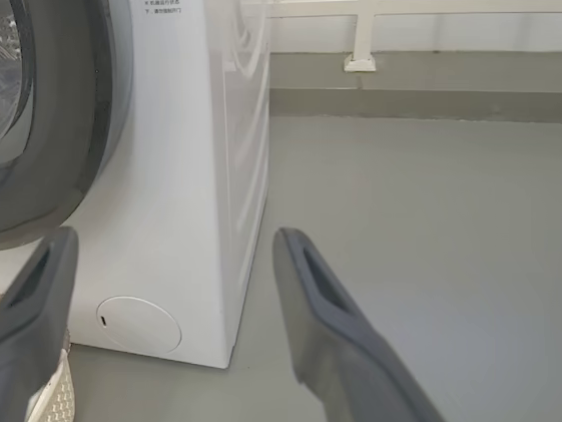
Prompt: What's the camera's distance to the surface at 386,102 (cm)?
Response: About 117.9 cm.

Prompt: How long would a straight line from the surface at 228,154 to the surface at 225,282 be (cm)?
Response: About 14.2 cm.

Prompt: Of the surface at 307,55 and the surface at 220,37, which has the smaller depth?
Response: The surface at 220,37.

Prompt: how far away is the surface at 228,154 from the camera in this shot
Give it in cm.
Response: About 46.2 cm.

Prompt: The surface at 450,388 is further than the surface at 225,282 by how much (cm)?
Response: About 10.5 cm.

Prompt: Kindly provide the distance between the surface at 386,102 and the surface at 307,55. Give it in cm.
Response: About 25.3 cm.

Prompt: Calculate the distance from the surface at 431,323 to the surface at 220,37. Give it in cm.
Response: About 48.5 cm.

